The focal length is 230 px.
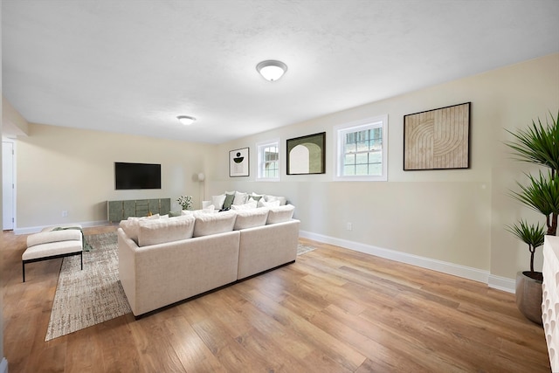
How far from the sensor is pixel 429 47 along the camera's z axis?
221 centimetres

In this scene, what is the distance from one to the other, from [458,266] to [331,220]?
6.50 ft

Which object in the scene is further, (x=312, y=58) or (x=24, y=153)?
(x=24, y=153)

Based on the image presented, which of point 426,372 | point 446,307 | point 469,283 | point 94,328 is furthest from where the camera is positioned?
point 469,283

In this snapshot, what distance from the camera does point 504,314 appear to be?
2.09m

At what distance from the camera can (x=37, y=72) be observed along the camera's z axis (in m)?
2.69

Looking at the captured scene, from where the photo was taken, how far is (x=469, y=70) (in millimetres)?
2658

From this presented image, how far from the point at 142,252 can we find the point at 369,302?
2208 millimetres

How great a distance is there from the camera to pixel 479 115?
9.09 feet

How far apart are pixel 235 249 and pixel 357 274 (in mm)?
1626

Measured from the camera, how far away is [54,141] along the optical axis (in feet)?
17.5

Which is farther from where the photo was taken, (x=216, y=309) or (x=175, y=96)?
(x=175, y=96)

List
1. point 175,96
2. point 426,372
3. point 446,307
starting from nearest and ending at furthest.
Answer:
point 426,372
point 446,307
point 175,96

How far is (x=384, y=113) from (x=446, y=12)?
1.89 metres

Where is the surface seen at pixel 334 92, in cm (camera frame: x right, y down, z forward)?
(80, -138, 331)

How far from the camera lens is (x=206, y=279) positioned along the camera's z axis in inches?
94.5

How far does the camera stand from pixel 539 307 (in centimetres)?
194

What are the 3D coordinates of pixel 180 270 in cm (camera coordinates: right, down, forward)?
(-96, 82, 220)

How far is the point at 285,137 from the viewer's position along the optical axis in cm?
532

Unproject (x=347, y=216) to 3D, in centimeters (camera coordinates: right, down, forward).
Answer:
(123, 54, 410)

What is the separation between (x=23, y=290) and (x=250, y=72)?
11.4 feet

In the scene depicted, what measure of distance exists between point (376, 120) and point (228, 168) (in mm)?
4858
